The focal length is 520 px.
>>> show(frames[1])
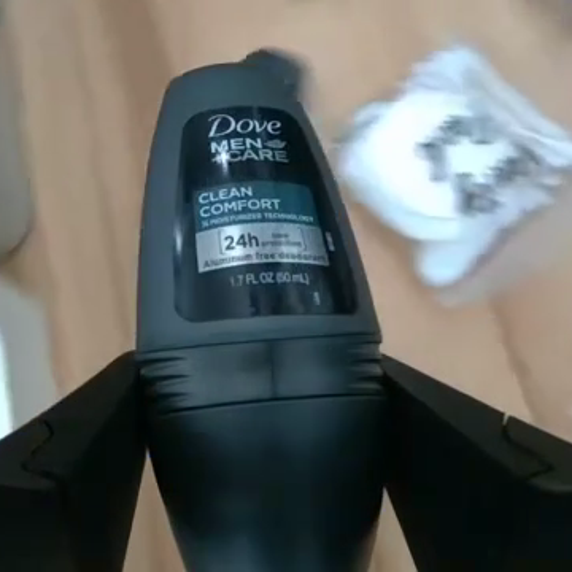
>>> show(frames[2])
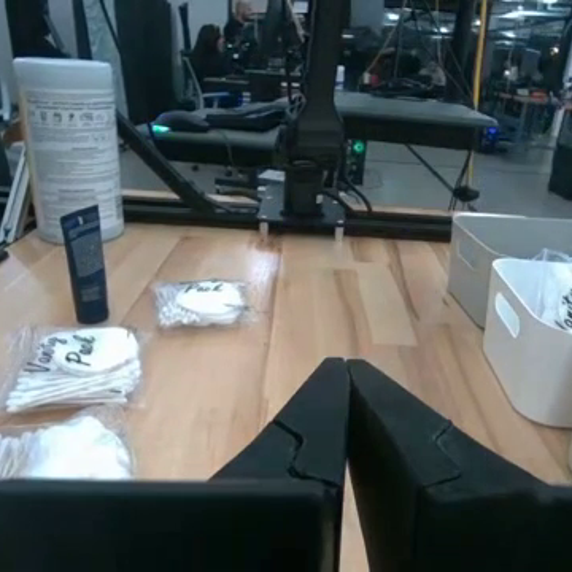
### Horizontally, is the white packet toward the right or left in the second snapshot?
Left.

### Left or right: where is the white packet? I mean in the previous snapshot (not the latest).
Right.

